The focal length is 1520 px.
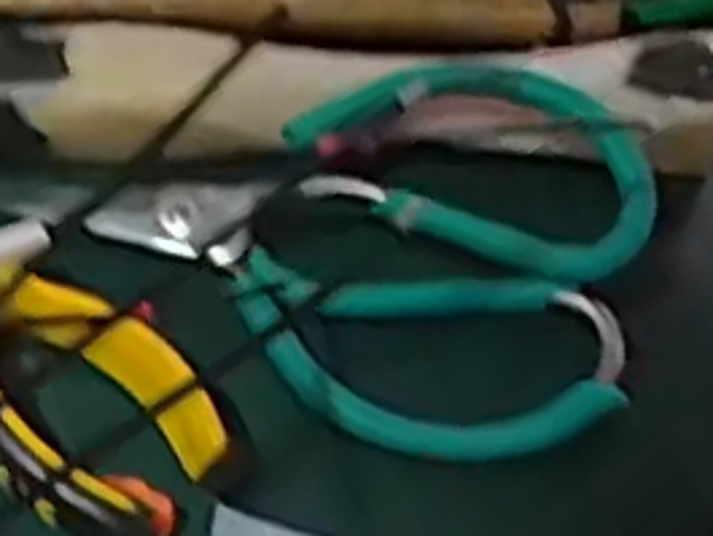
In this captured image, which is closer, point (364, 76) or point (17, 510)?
point (17, 510)

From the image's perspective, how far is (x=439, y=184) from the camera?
1.331 ft

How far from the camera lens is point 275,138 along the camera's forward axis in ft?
1.361

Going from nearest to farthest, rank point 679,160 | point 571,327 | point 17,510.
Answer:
1. point 17,510
2. point 571,327
3. point 679,160

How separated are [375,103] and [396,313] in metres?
0.056

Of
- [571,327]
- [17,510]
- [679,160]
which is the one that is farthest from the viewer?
[679,160]

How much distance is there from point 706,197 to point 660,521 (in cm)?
11.0

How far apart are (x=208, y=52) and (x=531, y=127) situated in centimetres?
9.0

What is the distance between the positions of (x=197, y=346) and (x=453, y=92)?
0.096 metres

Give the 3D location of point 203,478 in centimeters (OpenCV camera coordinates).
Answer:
(-3.7, 5.1, 37.0)

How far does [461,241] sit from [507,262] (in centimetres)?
1.3

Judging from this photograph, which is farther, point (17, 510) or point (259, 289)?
point (259, 289)

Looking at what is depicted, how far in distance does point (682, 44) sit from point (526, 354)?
10.5 cm

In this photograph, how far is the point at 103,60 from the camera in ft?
1.378

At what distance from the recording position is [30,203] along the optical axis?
1.380 feet

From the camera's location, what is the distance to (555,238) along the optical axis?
395 mm

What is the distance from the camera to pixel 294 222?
412 millimetres

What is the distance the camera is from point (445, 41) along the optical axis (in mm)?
440

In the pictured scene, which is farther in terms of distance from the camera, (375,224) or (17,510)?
(375,224)

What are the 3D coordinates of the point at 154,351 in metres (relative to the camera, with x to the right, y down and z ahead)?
(-0.051, 0.021, 0.380)

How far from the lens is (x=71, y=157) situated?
16.57 inches

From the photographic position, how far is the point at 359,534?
363 millimetres

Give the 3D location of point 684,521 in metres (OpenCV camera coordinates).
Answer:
(0.078, 0.060, 0.373)
